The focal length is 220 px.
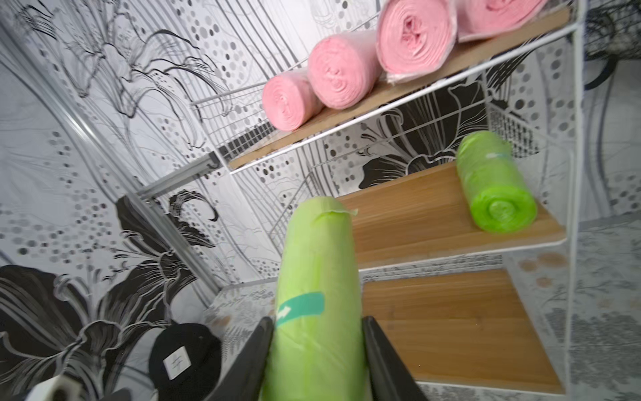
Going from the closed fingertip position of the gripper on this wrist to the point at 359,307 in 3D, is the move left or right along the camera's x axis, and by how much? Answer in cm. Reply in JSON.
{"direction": "right", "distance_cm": 1.8}

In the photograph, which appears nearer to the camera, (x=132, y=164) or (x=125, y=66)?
(x=125, y=66)

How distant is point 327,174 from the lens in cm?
57.0

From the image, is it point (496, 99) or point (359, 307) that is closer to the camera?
point (359, 307)

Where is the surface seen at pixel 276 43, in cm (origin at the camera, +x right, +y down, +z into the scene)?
(-8.2, -29.3, 44.9)

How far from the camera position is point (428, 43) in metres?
0.148

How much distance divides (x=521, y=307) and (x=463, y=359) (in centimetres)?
13.0

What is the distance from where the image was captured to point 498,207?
8.02 inches

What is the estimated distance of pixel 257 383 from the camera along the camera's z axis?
0.069 metres

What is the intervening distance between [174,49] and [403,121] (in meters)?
0.525

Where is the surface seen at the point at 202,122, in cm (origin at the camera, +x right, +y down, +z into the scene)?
(-29.1, -18.6, 57.1)

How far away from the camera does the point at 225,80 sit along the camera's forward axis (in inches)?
19.97

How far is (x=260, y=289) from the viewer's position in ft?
2.470

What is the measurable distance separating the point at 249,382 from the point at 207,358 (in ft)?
2.195

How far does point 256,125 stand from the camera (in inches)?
21.42

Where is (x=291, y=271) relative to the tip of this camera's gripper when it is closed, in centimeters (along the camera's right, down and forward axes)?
(-1.3, -1.8, 1.4)

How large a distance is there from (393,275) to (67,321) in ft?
2.631

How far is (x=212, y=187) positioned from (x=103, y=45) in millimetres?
389

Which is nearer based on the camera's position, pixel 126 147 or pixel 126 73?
pixel 126 73

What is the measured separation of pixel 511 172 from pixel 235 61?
0.519 meters

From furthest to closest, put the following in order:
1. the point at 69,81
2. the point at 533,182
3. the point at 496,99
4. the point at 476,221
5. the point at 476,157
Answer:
the point at 69,81
the point at 533,182
the point at 496,99
the point at 476,157
the point at 476,221

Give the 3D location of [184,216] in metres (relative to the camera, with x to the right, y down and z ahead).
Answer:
(-0.453, 0.051, 0.763)

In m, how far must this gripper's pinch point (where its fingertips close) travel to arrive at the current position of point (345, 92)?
0.154

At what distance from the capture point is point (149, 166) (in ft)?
2.240

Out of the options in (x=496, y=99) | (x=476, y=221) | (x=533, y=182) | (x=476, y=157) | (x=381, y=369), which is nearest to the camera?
(x=381, y=369)

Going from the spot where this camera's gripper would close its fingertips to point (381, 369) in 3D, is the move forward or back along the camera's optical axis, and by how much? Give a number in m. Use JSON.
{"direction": "back", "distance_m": 0.026}

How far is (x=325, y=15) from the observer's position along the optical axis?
40.9 centimetres
